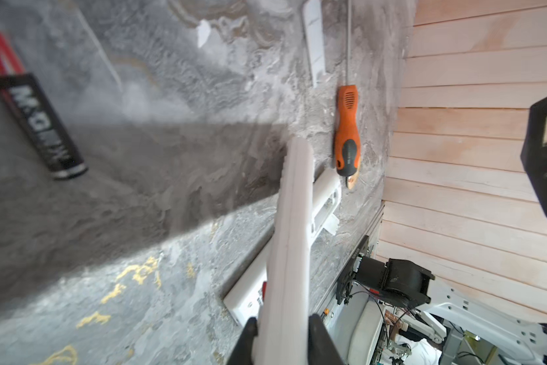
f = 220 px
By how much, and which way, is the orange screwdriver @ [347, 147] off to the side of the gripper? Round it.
0.08 m right
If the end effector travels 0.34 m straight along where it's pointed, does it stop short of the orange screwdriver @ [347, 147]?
Nope
